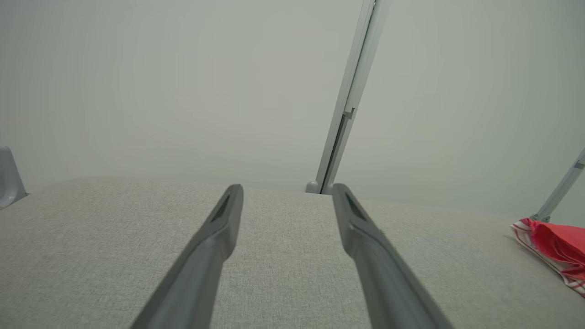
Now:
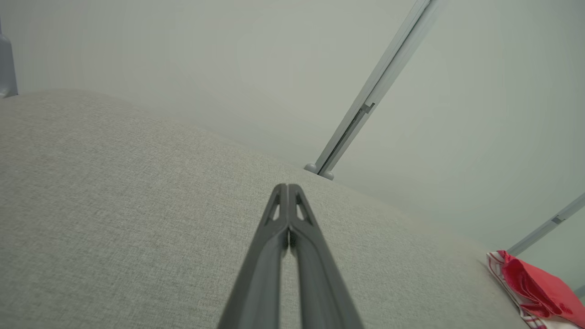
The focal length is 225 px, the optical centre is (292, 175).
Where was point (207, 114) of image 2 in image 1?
[201, 163]
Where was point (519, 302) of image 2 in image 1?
[560, 269]
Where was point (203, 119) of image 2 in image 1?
[198, 169]
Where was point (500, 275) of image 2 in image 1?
[531, 244]
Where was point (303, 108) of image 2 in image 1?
[288, 132]
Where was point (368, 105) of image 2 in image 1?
[349, 111]
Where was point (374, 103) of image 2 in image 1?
[354, 108]
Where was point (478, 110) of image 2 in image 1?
[458, 83]
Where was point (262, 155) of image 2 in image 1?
[255, 192]
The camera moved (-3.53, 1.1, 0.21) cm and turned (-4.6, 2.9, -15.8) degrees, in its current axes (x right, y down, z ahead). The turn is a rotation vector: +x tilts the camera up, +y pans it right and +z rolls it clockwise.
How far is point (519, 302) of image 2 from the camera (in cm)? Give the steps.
Same point in image 1: (560, 269)
Lens distortion: too large to triangulate
Depth ≈ 35.8 cm
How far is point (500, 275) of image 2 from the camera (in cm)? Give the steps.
Same point in image 1: (531, 244)
Lens distortion: too large to triangulate
Depth ≈ 41.2 cm
